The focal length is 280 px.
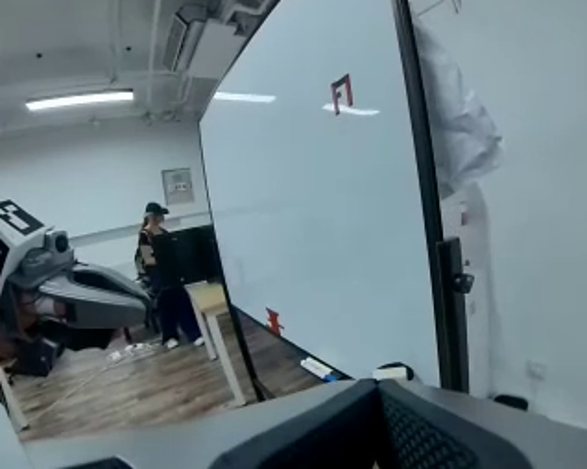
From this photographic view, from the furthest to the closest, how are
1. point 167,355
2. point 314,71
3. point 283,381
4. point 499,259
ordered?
point 167,355 → point 283,381 → point 499,259 → point 314,71

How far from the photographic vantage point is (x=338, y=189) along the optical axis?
1.595ft

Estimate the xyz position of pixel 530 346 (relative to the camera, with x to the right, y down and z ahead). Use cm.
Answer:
(102.1, 50.7, 87.9)

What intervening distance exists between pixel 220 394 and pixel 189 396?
11.64 inches

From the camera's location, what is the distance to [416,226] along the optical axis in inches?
13.77

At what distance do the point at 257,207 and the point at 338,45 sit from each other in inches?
20.07

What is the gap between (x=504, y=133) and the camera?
872 millimetres

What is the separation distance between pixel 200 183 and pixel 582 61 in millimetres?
4973

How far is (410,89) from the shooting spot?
0.317m

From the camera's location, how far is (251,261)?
0.978 m

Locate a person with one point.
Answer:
[150,268]

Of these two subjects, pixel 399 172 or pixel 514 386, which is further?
pixel 514 386

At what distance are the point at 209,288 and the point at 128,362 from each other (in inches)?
67.98

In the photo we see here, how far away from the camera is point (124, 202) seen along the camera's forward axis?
4312 millimetres

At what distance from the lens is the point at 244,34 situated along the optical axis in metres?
2.406

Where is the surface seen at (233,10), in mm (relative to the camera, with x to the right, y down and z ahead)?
(-580, -1779, 1983)

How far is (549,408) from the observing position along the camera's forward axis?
797 millimetres

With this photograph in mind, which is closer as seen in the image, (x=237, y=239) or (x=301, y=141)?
(x=301, y=141)
